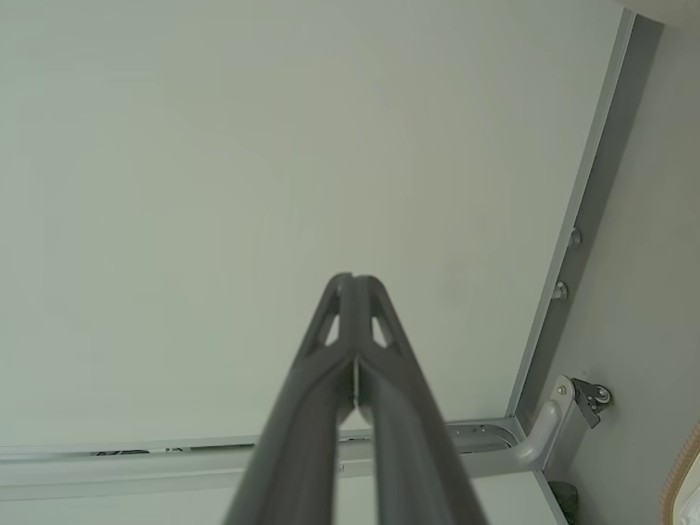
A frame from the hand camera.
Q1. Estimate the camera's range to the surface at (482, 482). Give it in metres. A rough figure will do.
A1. Around 0.80 meters

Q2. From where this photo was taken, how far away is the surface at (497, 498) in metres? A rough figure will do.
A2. Around 0.77 meters

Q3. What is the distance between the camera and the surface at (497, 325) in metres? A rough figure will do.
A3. Around 0.82 meters

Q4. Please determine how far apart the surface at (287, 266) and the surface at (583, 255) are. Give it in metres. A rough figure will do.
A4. Around 0.51 meters

